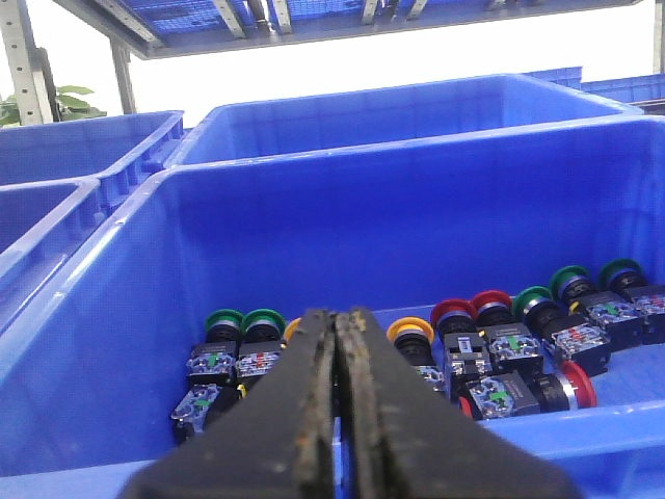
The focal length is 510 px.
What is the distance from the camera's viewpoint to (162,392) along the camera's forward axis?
13.47 inches

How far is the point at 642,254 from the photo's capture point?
45.0 cm

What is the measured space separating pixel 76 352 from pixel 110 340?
0.036 metres

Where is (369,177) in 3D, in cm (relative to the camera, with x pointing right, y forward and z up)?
(3.0, 42.5, 4.1)

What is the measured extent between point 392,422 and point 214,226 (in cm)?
38.2

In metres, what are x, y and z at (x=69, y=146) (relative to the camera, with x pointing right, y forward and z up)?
(-0.362, 0.704, 0.110)

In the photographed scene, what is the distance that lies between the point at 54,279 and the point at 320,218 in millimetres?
223

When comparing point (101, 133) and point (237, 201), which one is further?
point (101, 133)

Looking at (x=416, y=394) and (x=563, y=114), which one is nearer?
(x=416, y=394)

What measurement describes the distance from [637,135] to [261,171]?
31.0 centimetres

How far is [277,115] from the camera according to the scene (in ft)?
2.388

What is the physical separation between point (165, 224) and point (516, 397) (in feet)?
0.917

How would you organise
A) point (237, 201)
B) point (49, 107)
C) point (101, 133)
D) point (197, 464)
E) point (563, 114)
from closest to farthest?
point (197, 464) < point (237, 201) < point (563, 114) < point (101, 133) < point (49, 107)

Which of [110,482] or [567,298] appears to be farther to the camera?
[567,298]

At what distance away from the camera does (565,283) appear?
0.442 metres

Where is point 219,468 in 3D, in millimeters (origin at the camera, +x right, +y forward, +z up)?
(-13, 58, -27)

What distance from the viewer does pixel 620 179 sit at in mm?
439

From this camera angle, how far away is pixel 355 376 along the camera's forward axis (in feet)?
0.290

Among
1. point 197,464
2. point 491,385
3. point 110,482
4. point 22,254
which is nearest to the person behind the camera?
point 197,464

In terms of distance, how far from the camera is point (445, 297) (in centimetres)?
47.4

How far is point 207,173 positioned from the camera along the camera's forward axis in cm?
41.8

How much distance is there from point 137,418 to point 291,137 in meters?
0.505

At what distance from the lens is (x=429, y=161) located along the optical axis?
1.388 feet
